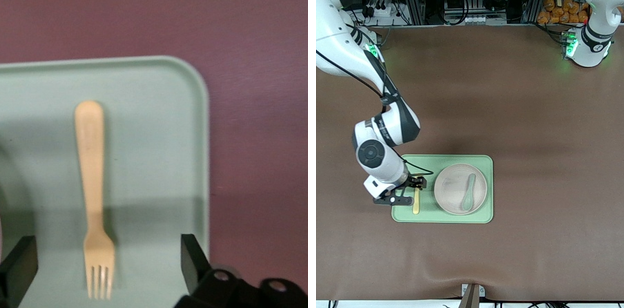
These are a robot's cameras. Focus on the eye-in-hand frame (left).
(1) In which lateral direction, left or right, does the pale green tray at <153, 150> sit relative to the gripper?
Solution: right
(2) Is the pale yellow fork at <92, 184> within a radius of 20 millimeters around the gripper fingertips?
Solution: no
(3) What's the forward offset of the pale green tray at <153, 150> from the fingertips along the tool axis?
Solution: approximately 5.1 centimeters
